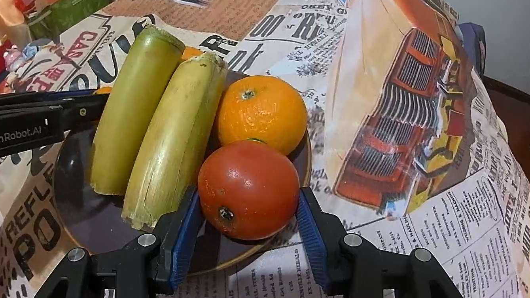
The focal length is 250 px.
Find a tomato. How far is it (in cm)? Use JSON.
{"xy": [248, 183], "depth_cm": 9.8}
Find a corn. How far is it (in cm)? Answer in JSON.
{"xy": [171, 155], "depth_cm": 12.0}
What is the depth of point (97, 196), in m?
0.147
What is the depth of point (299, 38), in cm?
25.7
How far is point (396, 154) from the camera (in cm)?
15.2
